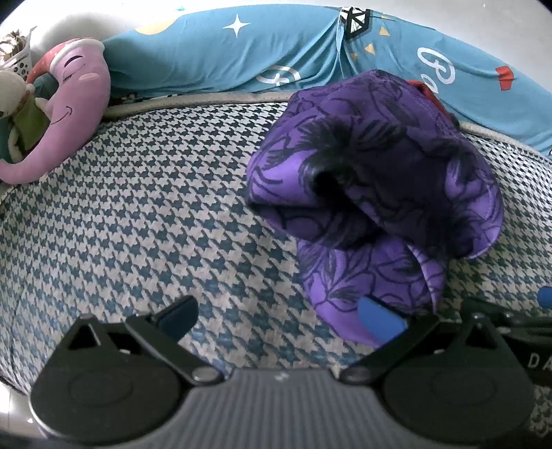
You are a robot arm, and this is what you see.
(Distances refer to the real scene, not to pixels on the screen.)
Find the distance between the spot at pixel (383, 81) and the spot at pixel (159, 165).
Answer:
Approx. 0.29 m
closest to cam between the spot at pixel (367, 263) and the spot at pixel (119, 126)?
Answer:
The spot at pixel (367, 263)
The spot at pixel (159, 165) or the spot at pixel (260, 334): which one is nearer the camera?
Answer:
The spot at pixel (260, 334)
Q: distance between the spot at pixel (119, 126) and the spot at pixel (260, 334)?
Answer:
Approx. 0.41 m
